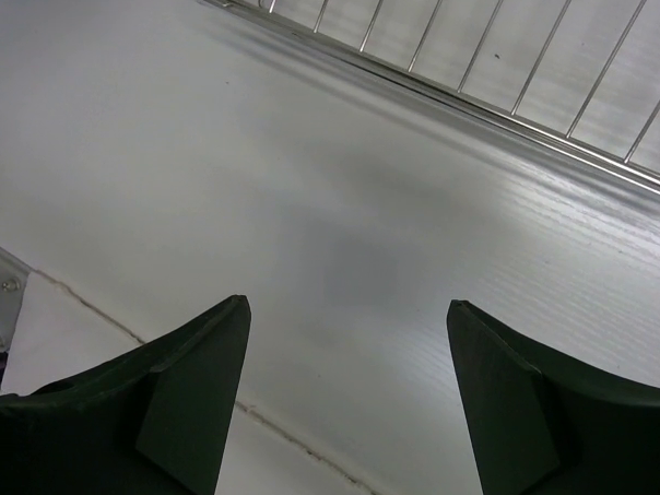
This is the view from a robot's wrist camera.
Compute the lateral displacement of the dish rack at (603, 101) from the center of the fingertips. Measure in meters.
It's 0.139m to the right.
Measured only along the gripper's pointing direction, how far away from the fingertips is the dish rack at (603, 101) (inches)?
The dish rack at (603, 101): 5.0in.
